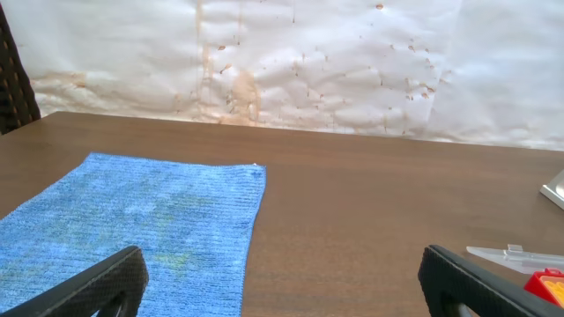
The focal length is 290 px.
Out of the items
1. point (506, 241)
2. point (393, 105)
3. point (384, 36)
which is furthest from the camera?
point (393, 105)

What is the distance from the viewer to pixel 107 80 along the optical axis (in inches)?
23.80

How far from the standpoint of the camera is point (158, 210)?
367mm

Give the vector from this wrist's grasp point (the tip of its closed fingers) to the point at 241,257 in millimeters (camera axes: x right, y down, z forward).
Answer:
(-38, 70, 213)

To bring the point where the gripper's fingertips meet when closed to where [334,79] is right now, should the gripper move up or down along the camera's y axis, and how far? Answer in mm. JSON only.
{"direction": "up", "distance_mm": 199}

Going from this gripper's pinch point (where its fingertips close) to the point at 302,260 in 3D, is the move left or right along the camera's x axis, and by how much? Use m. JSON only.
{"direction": "right", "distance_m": 0.029}

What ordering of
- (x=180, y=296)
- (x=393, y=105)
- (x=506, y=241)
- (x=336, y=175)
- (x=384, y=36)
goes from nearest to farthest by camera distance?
(x=180, y=296)
(x=506, y=241)
(x=336, y=175)
(x=384, y=36)
(x=393, y=105)

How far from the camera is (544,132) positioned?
60.6cm

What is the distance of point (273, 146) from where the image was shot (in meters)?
0.55

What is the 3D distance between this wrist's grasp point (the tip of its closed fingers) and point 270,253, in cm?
23.5

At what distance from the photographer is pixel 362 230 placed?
1.192 ft

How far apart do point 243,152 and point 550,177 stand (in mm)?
554

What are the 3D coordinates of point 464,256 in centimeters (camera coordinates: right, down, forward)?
(22.1, 11.4, 33.2)

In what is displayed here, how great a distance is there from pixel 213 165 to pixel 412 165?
35.6 centimetres

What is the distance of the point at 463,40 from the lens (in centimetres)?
53.5

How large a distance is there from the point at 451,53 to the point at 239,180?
473 mm

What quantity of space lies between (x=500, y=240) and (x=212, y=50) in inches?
22.06

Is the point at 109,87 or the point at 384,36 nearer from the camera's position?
the point at 384,36

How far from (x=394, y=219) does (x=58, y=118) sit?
2.241 feet

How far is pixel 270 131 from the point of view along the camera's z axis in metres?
0.61

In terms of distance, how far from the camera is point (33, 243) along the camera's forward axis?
0.31m

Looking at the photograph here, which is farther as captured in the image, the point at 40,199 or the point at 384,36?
the point at 384,36

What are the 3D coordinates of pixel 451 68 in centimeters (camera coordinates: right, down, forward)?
(34.5, -18.0, 55.7)

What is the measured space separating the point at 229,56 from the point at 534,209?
57.4cm

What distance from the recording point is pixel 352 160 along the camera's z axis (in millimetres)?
523

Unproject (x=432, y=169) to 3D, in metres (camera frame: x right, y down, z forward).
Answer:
(0.280, 0.017, 0.510)
